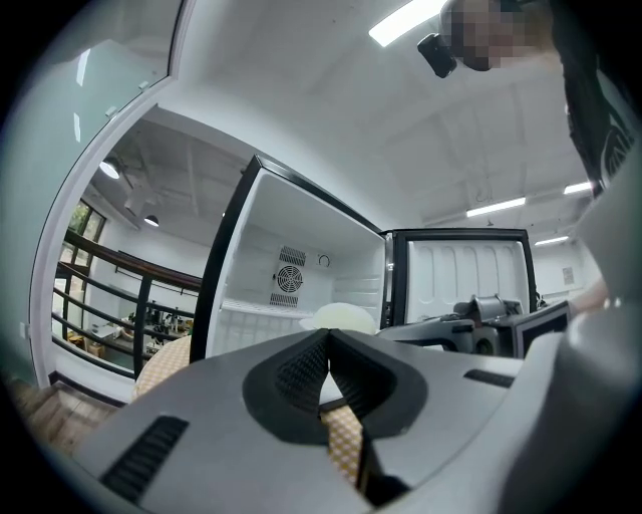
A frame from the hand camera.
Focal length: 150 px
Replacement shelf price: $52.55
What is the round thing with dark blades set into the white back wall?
It looks like a small fan with vents above and below it.

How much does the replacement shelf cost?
$52.55

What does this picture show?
It shows a fisheye view from a gripper facing an open fridge-like appliance in a bright white room, with a person nearby.

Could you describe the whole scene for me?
A wide-angle camera looks over a grey gripper with black jaws towards an open appliance with a white interior and dark edges. A person with a blurred face leans in at the top right, under long bright ceiling lights. On the left, a dark railing stands beyond a glass panel, with more of the indoor space behind it.

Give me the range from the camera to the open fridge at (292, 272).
17.9 inches

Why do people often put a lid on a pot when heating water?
A lid keeps heat and steam in, so the water boils faster.

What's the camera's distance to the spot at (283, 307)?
16.9 inches

